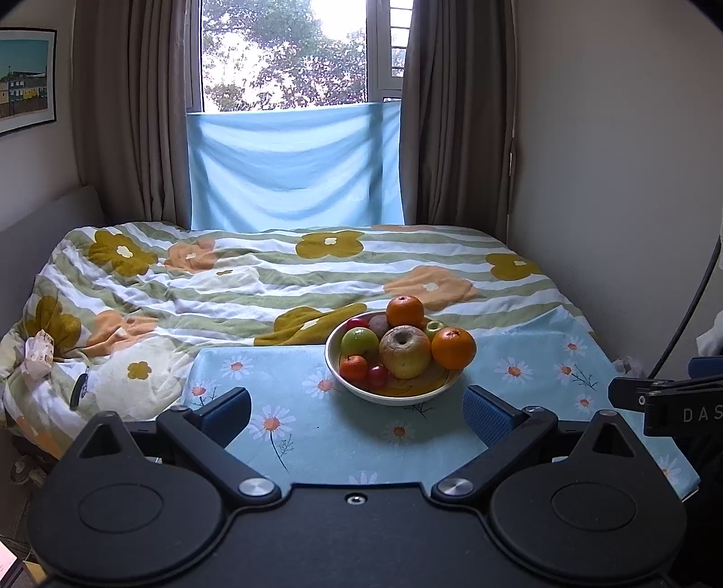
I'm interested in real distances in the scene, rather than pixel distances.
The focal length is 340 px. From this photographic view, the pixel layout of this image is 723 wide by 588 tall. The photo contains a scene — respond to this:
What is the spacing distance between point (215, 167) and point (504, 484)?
1.825 metres

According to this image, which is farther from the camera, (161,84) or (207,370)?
(161,84)

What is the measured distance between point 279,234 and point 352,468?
3.869 ft

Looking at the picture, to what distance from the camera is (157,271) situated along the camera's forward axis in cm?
113.2

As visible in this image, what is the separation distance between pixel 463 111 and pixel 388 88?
395 mm

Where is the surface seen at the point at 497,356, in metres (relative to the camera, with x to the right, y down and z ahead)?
(0.227, 0.069, 0.506)

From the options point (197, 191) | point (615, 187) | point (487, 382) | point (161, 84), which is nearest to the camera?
point (487, 382)

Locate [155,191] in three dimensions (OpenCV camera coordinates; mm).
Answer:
(-993, -608, 1378)

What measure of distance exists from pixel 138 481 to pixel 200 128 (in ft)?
5.935

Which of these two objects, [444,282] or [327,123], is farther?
[327,123]

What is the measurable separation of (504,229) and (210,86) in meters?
1.688

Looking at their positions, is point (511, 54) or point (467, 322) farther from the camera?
point (511, 54)

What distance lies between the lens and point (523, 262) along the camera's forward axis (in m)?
1.170

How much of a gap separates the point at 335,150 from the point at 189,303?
1.055m

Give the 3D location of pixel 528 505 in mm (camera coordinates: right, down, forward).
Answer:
(34, 37, 52)

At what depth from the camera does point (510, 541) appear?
0.043 metres

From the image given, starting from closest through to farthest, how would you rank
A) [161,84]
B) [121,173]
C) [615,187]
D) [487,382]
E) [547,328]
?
[487,382], [547,328], [615,187], [161,84], [121,173]

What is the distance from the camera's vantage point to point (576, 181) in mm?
988

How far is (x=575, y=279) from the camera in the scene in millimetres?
1085

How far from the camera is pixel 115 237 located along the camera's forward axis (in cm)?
110.8

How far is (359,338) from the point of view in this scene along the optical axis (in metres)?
0.467

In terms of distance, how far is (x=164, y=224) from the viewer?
145.6 centimetres

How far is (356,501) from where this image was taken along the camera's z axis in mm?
61
